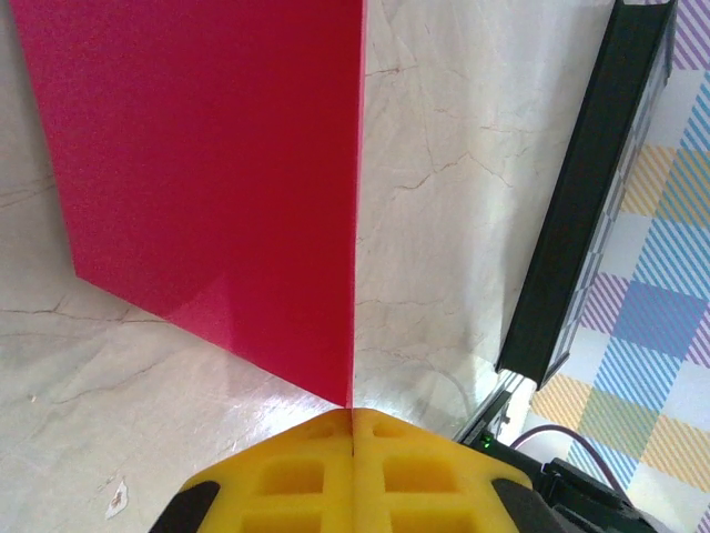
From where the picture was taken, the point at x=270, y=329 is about 0.079 meters away.
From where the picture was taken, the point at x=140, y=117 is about 0.070 meters away.
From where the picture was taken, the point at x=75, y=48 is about 0.069 meters away.
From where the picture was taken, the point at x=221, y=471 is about 0.067 meters away.
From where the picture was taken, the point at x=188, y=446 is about 0.131 meters away.
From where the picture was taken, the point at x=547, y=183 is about 0.377 meters away.
